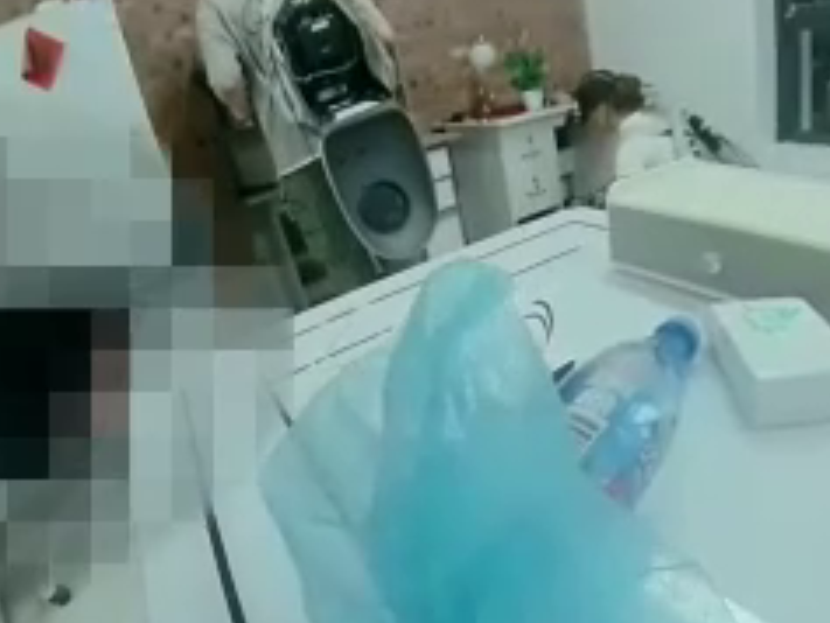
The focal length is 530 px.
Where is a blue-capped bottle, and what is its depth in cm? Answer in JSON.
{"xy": [621, 397], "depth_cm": 23.4}
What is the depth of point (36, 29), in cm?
108.9
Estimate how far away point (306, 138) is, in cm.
145.5
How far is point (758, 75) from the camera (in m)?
2.27
